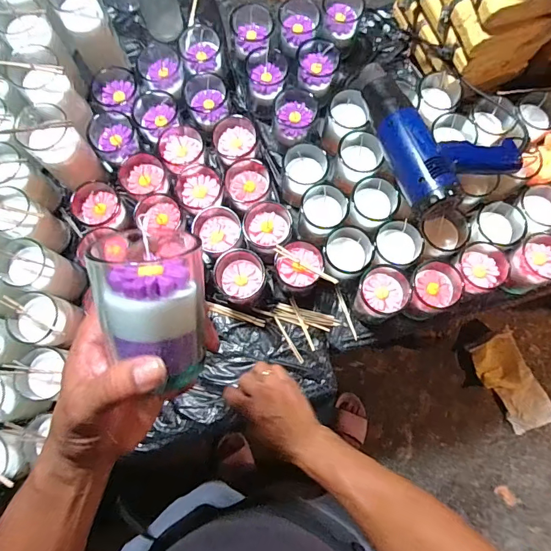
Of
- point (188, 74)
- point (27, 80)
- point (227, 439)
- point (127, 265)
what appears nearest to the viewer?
point (127, 265)

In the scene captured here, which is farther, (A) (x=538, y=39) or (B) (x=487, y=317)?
(B) (x=487, y=317)

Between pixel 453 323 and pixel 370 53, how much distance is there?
1.984 ft

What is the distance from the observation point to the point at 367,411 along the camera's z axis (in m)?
1.31

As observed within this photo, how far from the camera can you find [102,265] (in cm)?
26.4

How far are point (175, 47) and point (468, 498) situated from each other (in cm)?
137.9

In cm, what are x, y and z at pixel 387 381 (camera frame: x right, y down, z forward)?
(35.4, 33.5, 132.3)

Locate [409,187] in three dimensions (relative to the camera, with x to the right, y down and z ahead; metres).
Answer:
(0.180, -0.119, 0.566)

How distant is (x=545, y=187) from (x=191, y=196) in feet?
1.84

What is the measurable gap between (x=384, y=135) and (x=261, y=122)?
23.7 centimetres

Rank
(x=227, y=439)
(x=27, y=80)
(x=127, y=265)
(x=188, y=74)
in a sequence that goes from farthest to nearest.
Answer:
(x=227, y=439)
(x=188, y=74)
(x=27, y=80)
(x=127, y=265)

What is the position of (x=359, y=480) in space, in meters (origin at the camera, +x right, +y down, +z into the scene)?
(0.088, 0.215, 0.441)

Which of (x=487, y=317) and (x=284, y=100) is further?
(x=487, y=317)

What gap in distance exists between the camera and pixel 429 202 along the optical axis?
0.54m

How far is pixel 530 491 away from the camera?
1.25 m

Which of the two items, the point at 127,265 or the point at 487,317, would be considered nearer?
the point at 127,265

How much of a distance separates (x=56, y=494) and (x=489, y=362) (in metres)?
1.28

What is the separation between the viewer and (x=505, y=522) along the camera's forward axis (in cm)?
120.7

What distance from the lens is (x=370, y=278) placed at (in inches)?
23.89

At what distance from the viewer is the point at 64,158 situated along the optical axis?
0.59m

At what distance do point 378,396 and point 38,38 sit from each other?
1.21 metres

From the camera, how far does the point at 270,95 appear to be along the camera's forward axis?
67.5cm

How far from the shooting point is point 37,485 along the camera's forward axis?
303 mm
